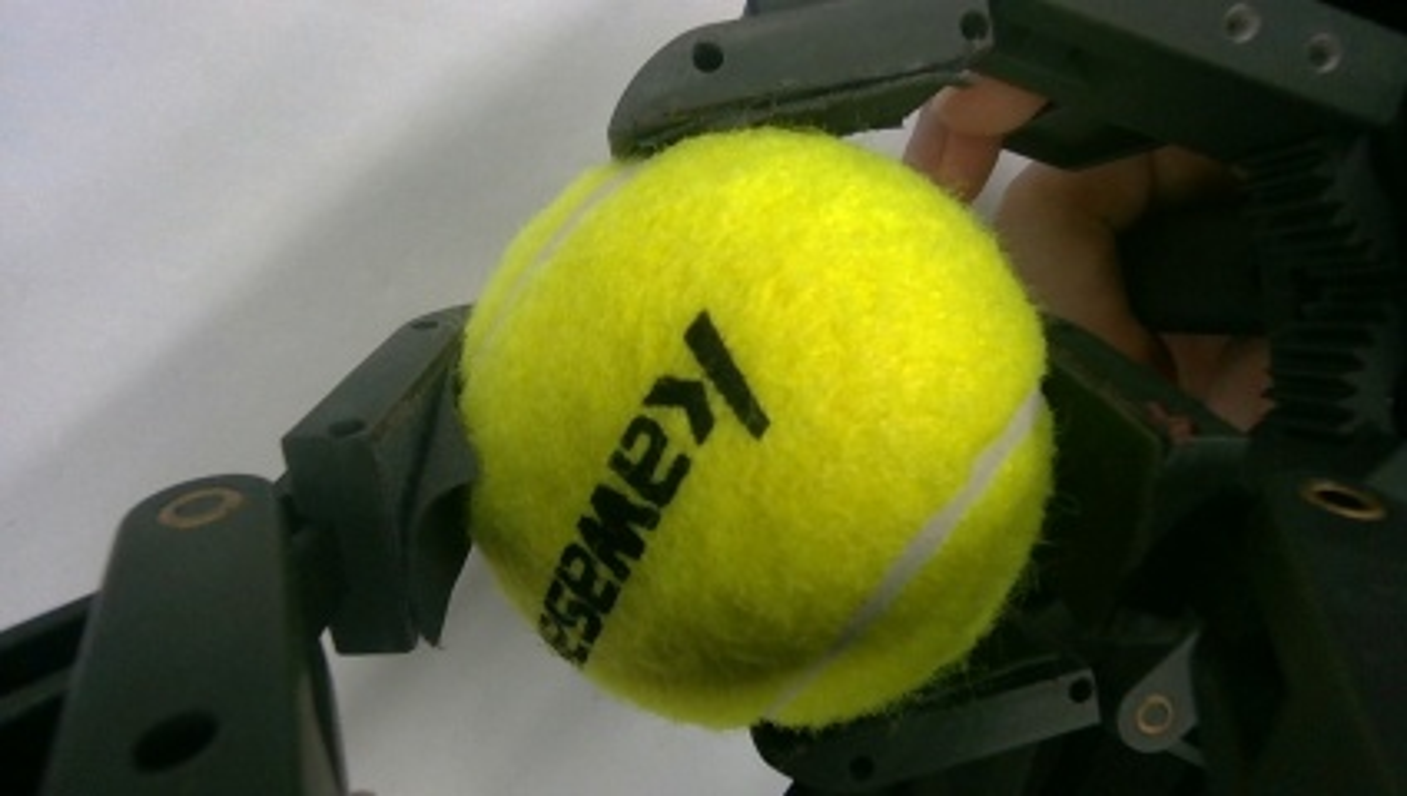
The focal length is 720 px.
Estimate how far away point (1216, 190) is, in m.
0.12
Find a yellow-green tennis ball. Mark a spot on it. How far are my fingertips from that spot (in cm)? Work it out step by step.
Where the fingertips would meet: at (735, 367), depth ≈ 10.8 cm
Yellow-green tennis ball: at (754, 412), depth ≈ 5.6 cm
Forward = object depth − fingertip depth = 5.6 − 10.8 = -5.2 cm
Right of the fingertips ≈ -0.1 cm
Down from the fingertips ≈ 0.6 cm
Distance = √(forward² + right² + down²) = √((-5.2)² + (-0.1)² + 0.6²) = 5.2 cm
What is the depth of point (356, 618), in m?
0.07
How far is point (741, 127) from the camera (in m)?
0.08
